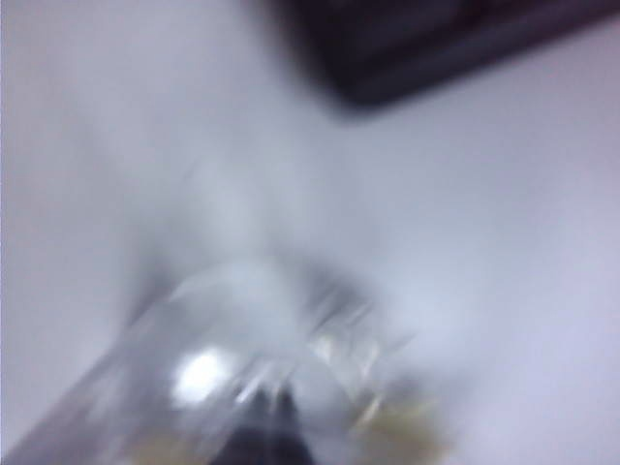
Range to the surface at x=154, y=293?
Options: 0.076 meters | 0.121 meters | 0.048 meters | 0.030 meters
0.121 meters
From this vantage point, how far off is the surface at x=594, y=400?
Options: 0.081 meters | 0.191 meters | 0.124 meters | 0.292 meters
0.124 meters
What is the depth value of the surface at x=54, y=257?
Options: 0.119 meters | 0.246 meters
0.119 meters
